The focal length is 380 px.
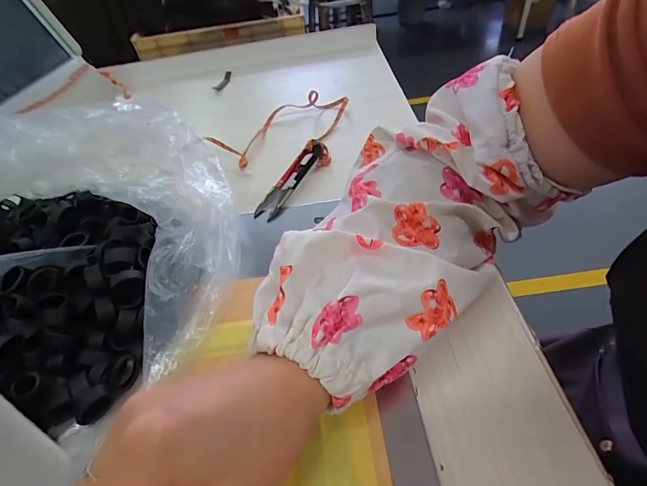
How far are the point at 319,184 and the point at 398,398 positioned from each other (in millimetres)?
207

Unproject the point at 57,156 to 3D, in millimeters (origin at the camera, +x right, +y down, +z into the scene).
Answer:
(-204, -66, 292)

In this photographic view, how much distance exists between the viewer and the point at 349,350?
0.177 m

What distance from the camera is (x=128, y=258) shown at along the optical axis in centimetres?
25.4

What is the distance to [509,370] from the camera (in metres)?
0.217

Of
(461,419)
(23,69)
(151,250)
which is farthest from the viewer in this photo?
(23,69)

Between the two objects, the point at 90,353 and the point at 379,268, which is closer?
the point at 379,268

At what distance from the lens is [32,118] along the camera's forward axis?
44.5 cm

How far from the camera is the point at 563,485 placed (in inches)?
7.05

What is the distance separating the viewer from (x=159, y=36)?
174.0cm

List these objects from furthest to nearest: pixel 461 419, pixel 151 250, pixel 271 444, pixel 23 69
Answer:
pixel 23 69 > pixel 151 250 > pixel 461 419 > pixel 271 444

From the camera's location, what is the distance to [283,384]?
169 millimetres

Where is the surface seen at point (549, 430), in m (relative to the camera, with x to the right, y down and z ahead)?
(0.115, 0.095, 0.194)

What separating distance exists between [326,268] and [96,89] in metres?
0.484

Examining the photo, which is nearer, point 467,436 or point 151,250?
point 467,436

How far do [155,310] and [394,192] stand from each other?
0.165m

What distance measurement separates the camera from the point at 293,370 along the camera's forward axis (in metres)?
0.173

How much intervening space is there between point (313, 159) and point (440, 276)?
215 mm

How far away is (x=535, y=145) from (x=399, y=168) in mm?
77

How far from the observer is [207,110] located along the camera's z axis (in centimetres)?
50.8

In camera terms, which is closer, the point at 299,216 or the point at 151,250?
the point at 151,250

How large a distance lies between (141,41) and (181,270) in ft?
6.391

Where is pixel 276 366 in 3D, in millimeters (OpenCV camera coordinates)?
(-22, 56, 175)
